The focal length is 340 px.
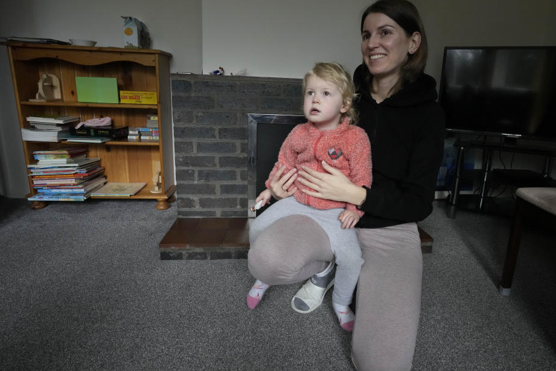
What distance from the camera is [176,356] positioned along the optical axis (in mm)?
1092

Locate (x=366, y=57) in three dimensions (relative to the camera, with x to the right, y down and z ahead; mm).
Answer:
(308, -445, 1187)

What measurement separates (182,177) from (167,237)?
1.32 ft

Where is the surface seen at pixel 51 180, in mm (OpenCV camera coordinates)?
(-1552, -35, 2316)

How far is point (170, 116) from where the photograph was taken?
8.38 ft

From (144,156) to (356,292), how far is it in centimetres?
213

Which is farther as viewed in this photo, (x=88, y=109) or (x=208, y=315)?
(x=88, y=109)

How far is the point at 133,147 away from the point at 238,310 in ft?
5.98

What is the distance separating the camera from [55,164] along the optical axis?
231 cm

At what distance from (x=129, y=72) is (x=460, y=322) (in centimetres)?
256

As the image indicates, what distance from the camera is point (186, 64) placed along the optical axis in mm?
2517

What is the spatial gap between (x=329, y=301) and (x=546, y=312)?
885mm

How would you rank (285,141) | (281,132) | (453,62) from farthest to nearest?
(453,62), (281,132), (285,141)

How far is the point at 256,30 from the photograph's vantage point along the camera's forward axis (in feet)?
7.12

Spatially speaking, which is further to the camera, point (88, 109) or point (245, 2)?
point (88, 109)

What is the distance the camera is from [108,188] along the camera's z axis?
2542 millimetres

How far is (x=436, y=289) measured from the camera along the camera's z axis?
154cm

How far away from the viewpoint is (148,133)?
97.5 inches

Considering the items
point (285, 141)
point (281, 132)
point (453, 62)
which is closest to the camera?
point (285, 141)

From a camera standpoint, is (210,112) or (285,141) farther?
(210,112)

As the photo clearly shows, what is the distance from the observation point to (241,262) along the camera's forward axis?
5.61ft

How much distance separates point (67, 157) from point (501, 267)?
9.01 feet

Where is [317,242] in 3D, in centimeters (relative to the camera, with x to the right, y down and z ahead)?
(13, 18, 109)
